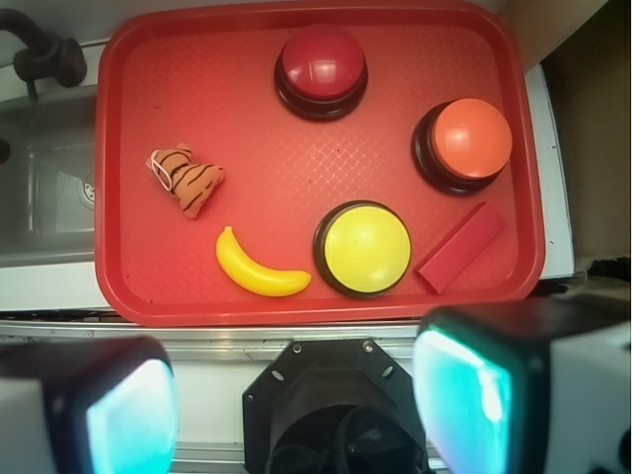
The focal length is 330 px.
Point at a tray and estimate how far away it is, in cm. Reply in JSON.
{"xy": [185, 74], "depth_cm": 31.0}
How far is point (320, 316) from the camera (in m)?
0.29
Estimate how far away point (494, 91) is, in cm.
31.4
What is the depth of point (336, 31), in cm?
28.7
